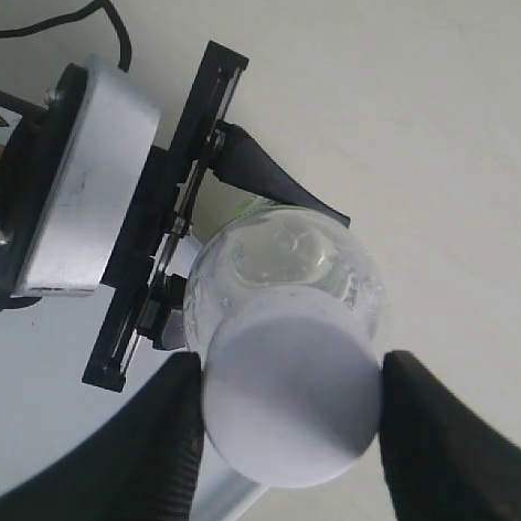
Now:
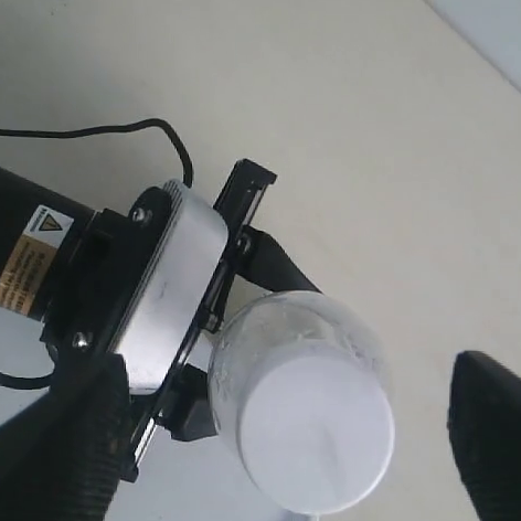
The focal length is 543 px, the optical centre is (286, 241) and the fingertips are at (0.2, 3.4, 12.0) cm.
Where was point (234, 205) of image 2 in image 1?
[203, 99]
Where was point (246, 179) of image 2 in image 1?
[214, 66]
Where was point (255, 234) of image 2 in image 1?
[227, 128]
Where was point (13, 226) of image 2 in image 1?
out of view
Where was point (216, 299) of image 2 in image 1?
[186, 201]
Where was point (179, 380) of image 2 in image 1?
[161, 289]
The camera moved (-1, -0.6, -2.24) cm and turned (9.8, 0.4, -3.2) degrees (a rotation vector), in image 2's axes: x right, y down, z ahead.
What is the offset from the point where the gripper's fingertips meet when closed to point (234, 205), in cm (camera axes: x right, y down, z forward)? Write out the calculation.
Match in image 1: (203, 99)
Lens distortion: small
Without the rotation = (203, 99) rotated by (-9.8, -0.4, 3.2) degrees = (207, 190)
Disparity in x = 207 - 234 = -27 px
Pixels from centre = 207 - 286 = -79 px
Depth = (focal length * move right - pixels from centre * move ahead) / disparity = (543 * (-1) - (-79) * (-2.24)) / (-27) = (-543 - 176.96) / (-27) = -719.96 / (-27) = 26.7 cm
Right of the camera = (x - centre x) * depth / focal length = (234 - 286) * 26.7 / 543 = -2.6 cm
Down from the camera = (y - centre y) * depth / focal length = (205 - 241) * 26.7 / 543 = -1.8 cm
From the fingertips = (right, down, depth) - fingertips = (-2.6, -1.8, 26.7) - (0.2, 3.4, 12.0) = (-2.8, -5.2, 14.7) cm
Between the fingers? no
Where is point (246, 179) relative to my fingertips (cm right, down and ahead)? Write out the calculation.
Match in image 1: (214, 66)
Lens distortion: small
Without the rotation = (214, 66) rotated by (-9.8, -0.4, 3.2) degrees = (220, 160)
Disparity in x = 220 - 246 = -26 px
Pixels from centre = 220 - 286 = -66 px
Depth = (focal length * move right - pixels from centre * move ahead) / disparity = (543 * (-1) - (-66) * (-2.24)) / (-26) = (-543 - 147.84) / (-26) = -690.84 / (-26) = 26.6 cm
Right of the camera = (x - centre x) * depth / focal length = (246 - 286) * 26.6 / 543 = -2.0 cm
Down from the camera = (y - centre y) * depth / focal length = (179 - 241) * 26.6 / 543 = -3.0 cm
From the fingertips = (right, down, depth) - fingertips = (-2.0, -3.0, 26.6) - (0.2, 3.4, 12.0) = (-2.2, -6.4, 14.6) cm
Between the fingers? no
